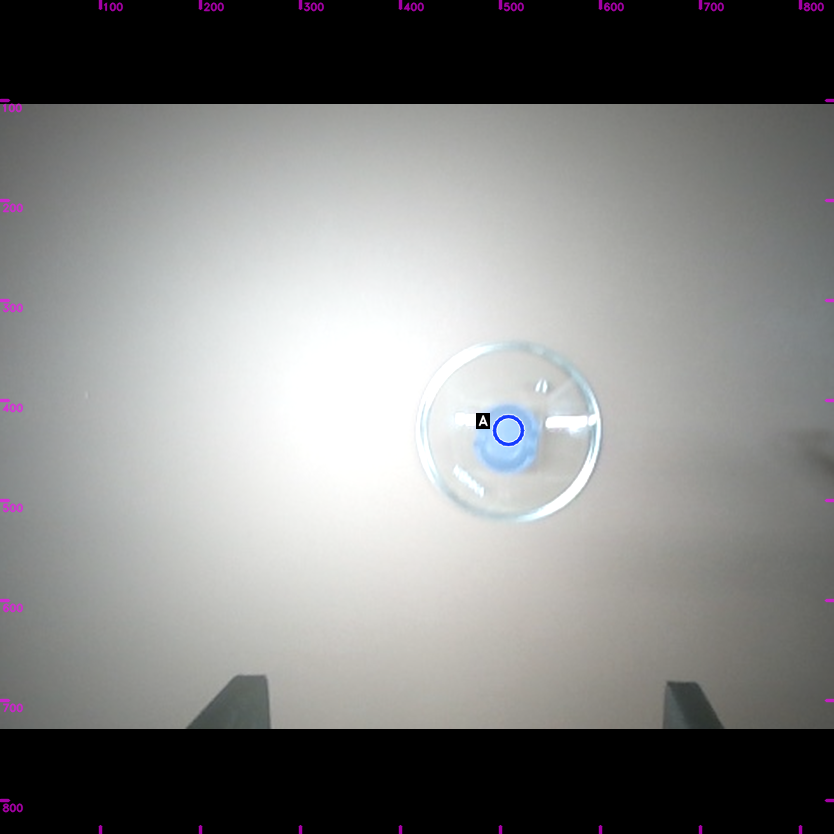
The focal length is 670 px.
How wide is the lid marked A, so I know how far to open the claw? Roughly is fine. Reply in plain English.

The width across the lid marked A works out to 172 millimeters.

